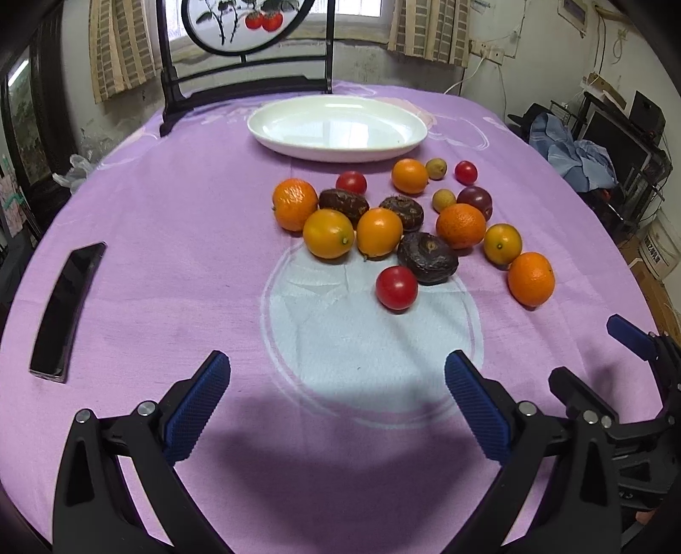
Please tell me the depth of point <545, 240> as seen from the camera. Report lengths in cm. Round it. About 23 cm.
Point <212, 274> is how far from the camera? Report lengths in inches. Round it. About 7 in.
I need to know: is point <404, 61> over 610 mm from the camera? Yes.
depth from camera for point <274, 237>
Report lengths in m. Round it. About 0.22 m.
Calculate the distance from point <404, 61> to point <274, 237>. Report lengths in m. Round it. About 1.14 m.
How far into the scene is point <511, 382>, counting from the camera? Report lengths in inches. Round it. About 6 in.
